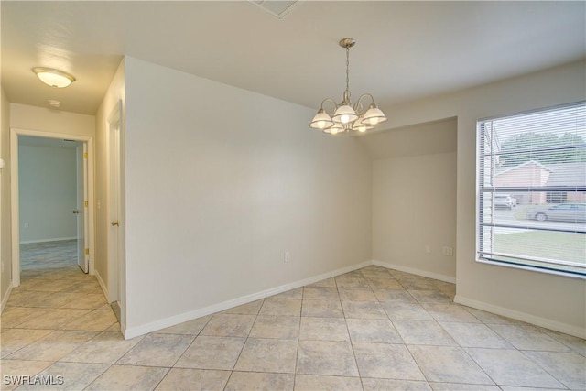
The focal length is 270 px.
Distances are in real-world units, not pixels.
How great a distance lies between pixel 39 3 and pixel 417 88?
131 inches

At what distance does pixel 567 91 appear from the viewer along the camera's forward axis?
2518mm

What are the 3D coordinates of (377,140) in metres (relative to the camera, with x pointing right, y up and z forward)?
(1.39, 0.90, 4.38)

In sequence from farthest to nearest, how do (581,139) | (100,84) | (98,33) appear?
(100,84)
(581,139)
(98,33)

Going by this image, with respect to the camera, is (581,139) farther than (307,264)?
No

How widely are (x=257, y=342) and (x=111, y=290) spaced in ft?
6.50

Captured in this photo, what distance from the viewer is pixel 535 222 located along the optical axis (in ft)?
8.98

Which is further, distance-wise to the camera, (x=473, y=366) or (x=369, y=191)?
(x=369, y=191)

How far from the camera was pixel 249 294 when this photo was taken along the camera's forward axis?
126 inches

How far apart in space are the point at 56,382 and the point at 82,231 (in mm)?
3335

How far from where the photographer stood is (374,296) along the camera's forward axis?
3389 mm

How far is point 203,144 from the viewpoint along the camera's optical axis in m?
2.83

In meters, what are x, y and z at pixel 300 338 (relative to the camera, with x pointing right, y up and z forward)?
(0.07, -1.28, 2.40)

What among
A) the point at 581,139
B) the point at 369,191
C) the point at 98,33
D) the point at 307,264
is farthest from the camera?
the point at 369,191

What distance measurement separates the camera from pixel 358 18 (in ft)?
6.01

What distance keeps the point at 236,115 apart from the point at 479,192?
2924 millimetres

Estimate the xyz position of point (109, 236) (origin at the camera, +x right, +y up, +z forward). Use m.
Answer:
(-2.18, -0.49, 3.18)

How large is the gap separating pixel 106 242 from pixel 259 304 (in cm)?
206

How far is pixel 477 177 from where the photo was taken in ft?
10.1

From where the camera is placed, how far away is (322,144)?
4.00 m

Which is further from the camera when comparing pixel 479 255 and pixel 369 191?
pixel 369 191

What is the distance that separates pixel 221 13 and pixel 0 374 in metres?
2.95

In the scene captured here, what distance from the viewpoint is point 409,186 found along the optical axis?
4.41 meters
